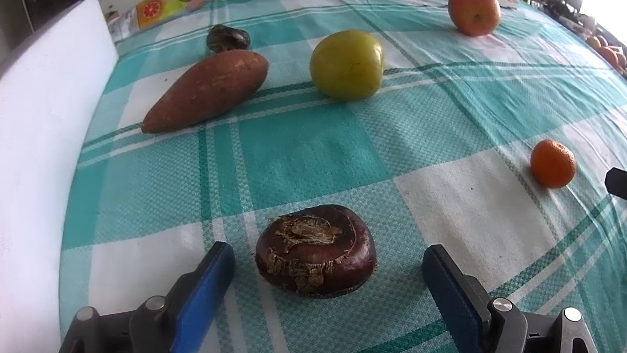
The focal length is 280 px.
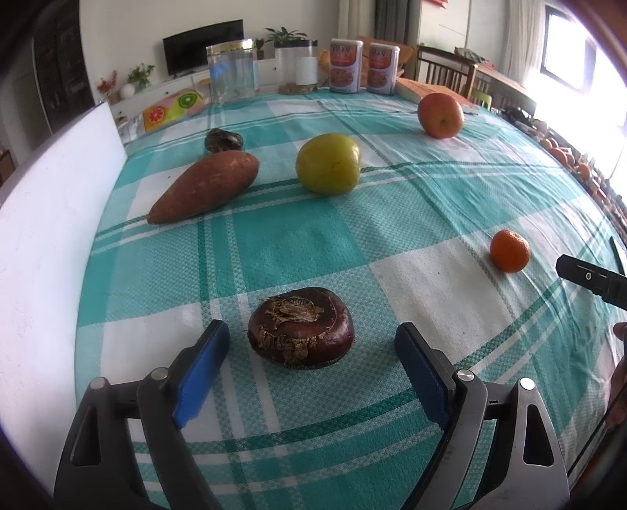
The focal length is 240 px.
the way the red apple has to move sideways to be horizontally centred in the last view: left.
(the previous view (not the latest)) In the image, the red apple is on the right.
